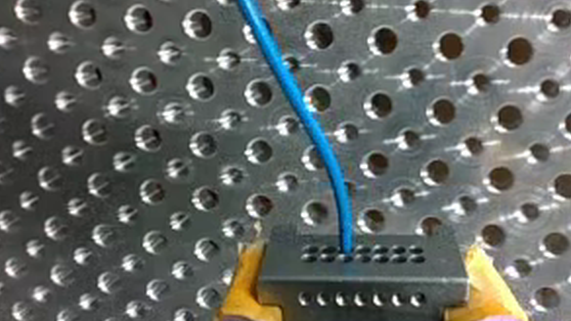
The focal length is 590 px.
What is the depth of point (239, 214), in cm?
21.0
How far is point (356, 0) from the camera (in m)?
0.182
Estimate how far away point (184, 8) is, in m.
0.189
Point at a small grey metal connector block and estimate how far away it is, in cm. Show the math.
Location: (388, 286)
Edges: (261, 277), (466, 277)
Span in the image = 466 − 261 = 205 px
True span ≈ 4.1 cm
Distance = focal length × true span ÷ span in the image = 590 × 4.1 ÷ 205 = 11.8 cm
